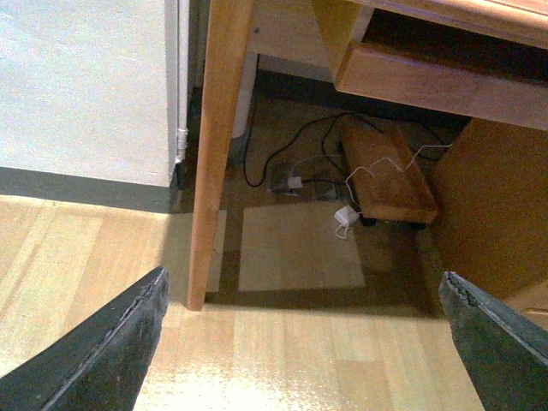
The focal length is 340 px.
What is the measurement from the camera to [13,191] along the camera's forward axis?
0.877m

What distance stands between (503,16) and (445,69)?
0.183 feet

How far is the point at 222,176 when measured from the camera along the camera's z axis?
1.558 ft

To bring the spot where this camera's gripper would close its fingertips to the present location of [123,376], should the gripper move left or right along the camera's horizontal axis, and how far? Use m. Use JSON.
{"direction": "left", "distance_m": 0.043}

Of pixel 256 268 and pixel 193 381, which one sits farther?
pixel 256 268

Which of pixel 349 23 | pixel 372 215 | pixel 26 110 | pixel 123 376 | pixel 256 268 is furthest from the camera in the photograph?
pixel 372 215

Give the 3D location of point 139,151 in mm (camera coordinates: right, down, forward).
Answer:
(-312, -135, 792)

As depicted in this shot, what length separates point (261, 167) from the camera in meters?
1.194

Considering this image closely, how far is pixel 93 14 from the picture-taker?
570 mm

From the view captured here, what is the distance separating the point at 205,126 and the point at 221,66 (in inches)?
3.33

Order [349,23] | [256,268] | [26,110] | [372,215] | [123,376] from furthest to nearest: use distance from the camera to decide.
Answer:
[372,215] > [256,268] > [26,110] > [349,23] > [123,376]

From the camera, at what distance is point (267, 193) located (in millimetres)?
1115

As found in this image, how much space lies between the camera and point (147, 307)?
0.085 meters

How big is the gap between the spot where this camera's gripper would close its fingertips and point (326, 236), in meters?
0.963

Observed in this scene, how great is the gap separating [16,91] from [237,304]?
65.1 cm

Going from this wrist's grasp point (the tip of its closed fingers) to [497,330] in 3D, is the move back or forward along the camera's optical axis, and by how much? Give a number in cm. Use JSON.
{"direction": "back", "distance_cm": 2.3}

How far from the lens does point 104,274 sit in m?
0.819

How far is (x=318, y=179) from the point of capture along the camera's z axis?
1.214 meters

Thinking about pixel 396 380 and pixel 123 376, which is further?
pixel 396 380

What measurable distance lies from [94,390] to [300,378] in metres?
0.771

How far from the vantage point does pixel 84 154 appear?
0.792 m

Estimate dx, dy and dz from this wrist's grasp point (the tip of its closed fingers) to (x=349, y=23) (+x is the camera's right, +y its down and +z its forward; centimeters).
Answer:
(6.3, -19.6, 21.7)

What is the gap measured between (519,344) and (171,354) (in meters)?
0.767

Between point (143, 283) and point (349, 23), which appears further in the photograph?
point (349, 23)

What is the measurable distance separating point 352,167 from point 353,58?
938 mm

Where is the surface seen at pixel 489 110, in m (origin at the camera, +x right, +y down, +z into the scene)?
(0.220, -0.102, 0.345)

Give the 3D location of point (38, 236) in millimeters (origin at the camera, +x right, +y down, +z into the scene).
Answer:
(-584, 66, 843)
